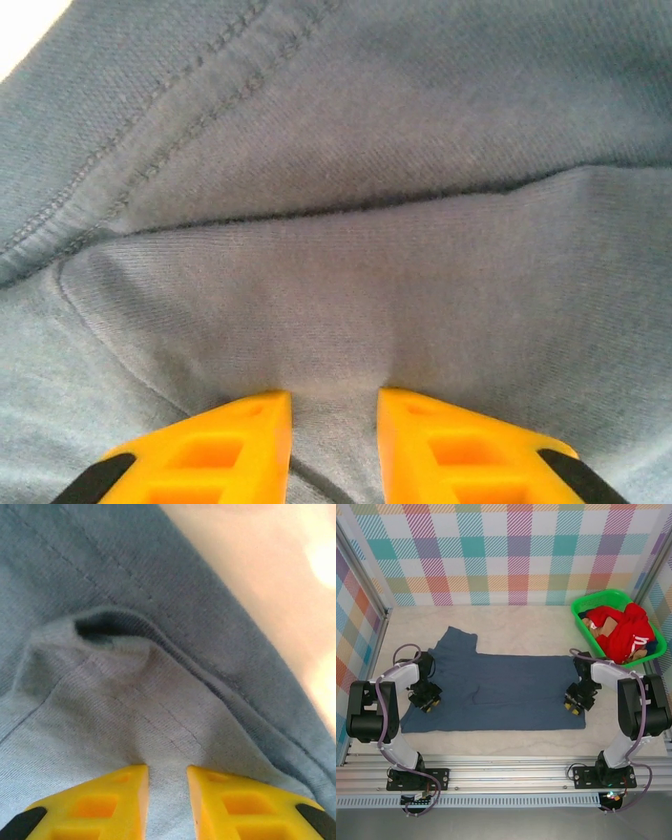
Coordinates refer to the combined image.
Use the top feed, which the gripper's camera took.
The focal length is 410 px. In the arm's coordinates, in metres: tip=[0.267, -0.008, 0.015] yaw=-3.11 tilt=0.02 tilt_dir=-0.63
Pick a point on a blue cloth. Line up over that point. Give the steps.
Blue cloth: at (368, 210)
Going straight down, the gripper lands at: (333, 409)
Gap right in the image ~ 0.006 m
Gap up in the image ~ 0.047 m
Image right, in the arm's axes = (cos(yaw), sin(yaw)) = (cos(-3.11), sin(-3.11)) = (-1.000, -0.032)
Image up, in the arm's axes = (-sin(yaw), cos(yaw)) = (0.032, -1.000)
Move = gap right * image right + gap up * image up = 0.006 * (-1.000, -0.032) + 0.047 * (0.032, -1.000) = (-0.004, -0.047) m
Goal = tip + move = (0.267, -0.008) + (-0.004, -0.047) = (0.263, -0.055) m
Distance to move = sqrt((-0.004)**2 + (-0.047)**2) = 0.047 m
Already lined up (within 0.02 m)? 0.047 >= 0.02, so no
